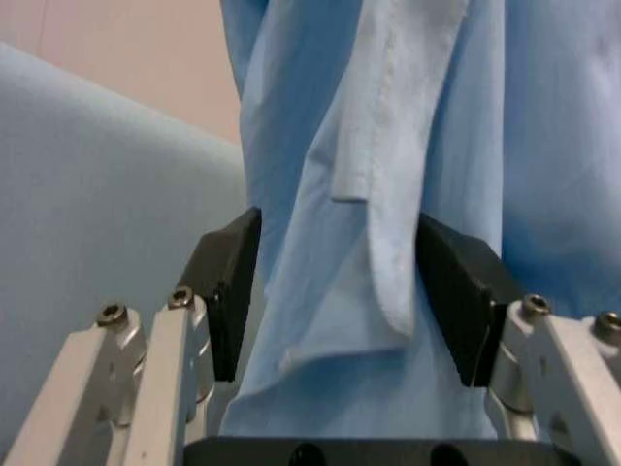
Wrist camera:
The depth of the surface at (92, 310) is 0.44 m.
